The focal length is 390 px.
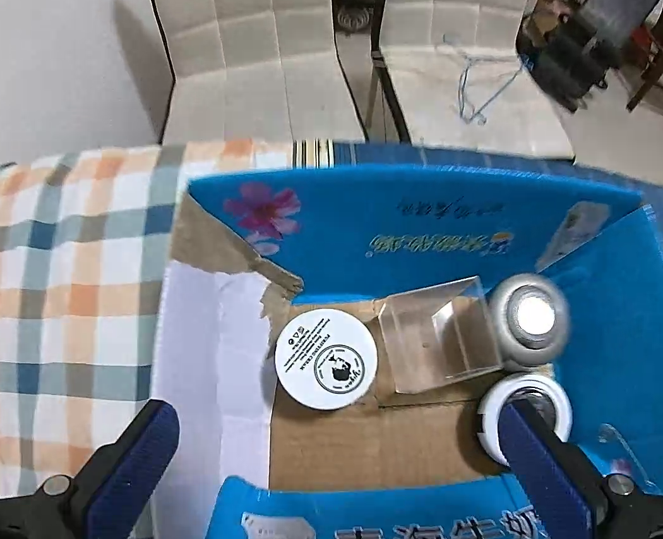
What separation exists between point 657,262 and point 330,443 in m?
0.284

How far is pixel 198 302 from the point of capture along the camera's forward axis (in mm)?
227

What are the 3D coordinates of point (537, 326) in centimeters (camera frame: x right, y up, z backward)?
(14.4, -3.8, -24.0)

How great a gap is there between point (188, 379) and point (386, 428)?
0.497 feet

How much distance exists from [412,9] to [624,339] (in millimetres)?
868

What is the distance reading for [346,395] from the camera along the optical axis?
24.2 centimetres

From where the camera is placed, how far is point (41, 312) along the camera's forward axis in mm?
296

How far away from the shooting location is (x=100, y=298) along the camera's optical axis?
0.305m

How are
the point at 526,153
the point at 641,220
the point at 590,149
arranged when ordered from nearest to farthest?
the point at 641,220 < the point at 526,153 < the point at 590,149

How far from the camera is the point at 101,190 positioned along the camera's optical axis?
34.2 centimetres

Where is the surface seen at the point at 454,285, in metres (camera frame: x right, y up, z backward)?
(0.095, -0.012, -0.285)

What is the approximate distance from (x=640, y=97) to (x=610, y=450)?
203.9cm

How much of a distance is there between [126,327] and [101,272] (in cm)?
6.2

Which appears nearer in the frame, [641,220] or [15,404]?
[641,220]

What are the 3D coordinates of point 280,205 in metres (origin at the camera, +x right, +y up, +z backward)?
(-0.032, 0.040, -0.235)

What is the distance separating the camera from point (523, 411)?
0.095m

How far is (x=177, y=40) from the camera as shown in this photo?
0.742 meters

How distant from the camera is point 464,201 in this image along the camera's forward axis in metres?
0.237

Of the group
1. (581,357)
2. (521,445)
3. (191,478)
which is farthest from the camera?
(581,357)

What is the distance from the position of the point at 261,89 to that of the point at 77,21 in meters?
0.473

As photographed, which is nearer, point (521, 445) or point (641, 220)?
point (521, 445)

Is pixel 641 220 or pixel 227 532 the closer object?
pixel 227 532

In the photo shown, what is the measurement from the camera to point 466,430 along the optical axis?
27.1cm
